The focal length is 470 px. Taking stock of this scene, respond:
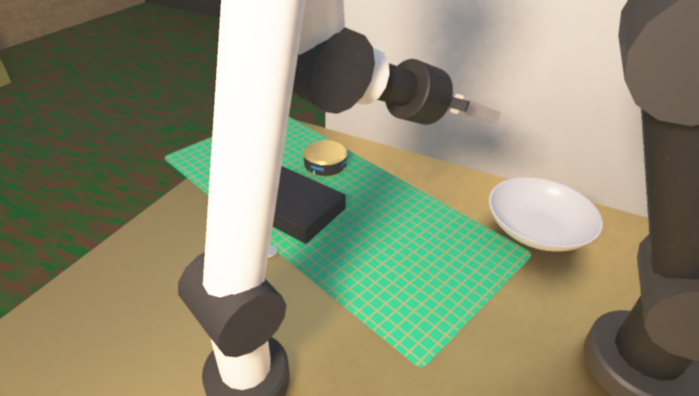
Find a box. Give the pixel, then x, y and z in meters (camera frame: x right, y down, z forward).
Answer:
(305, 205), at (-0.074, 0.013, 0.781)

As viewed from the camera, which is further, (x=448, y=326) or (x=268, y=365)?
(x=448, y=326)

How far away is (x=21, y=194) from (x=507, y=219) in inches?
79.41

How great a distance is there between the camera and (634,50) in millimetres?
349

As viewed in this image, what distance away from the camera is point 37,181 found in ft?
6.681

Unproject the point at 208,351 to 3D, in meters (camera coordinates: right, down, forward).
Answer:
(-0.181, 0.198, 0.601)

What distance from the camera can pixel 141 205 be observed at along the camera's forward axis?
1.923 meters

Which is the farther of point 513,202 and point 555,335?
point 513,202

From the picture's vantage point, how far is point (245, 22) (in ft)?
1.035

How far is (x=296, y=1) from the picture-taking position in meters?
0.321

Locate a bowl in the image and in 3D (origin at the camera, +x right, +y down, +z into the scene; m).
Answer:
(545, 214), at (0.346, 0.028, 0.825)

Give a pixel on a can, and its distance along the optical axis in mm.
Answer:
(325,158), 889 mm

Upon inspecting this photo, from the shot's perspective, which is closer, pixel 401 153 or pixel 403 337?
pixel 403 337

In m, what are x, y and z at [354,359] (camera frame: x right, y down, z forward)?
(0.007, 0.206, 0.598)

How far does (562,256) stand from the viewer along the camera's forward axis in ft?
2.465

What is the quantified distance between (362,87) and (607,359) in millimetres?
443

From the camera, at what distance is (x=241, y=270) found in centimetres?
42.1

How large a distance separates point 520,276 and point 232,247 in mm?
483

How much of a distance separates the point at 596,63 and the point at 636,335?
0.655 meters

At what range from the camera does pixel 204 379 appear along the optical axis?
534 mm
